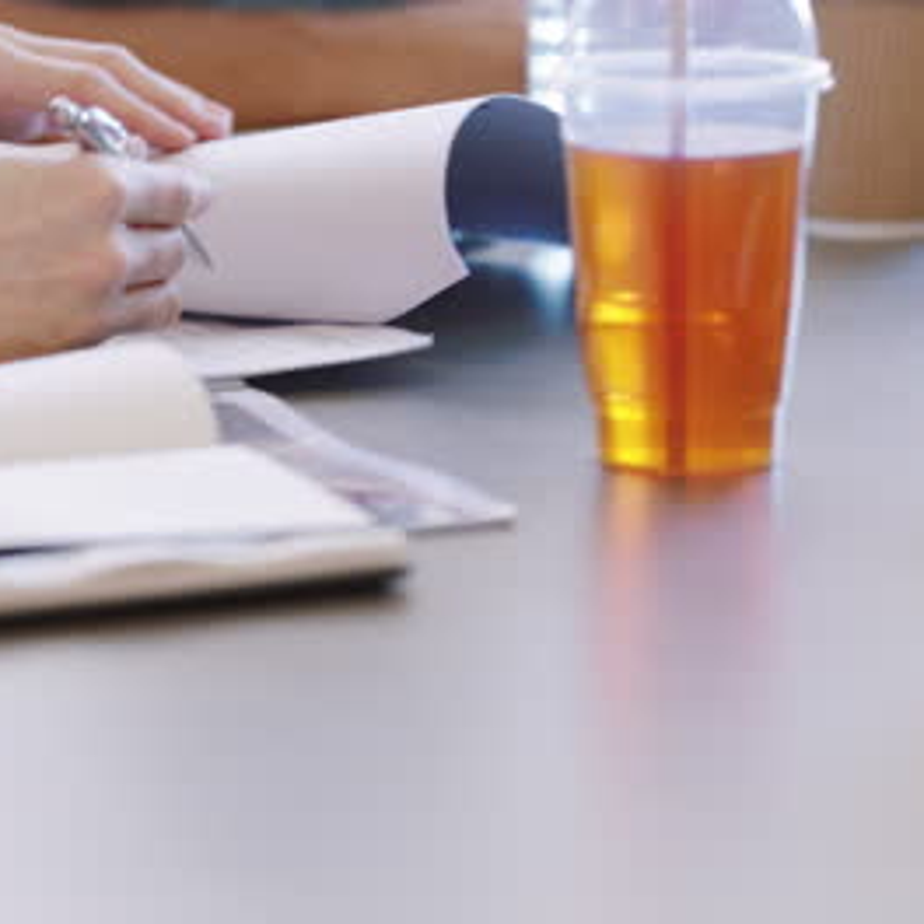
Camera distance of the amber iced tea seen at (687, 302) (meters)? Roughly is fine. 1.2
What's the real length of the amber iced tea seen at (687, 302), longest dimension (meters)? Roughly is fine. 0.1
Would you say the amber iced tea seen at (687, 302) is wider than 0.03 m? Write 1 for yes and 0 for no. 1
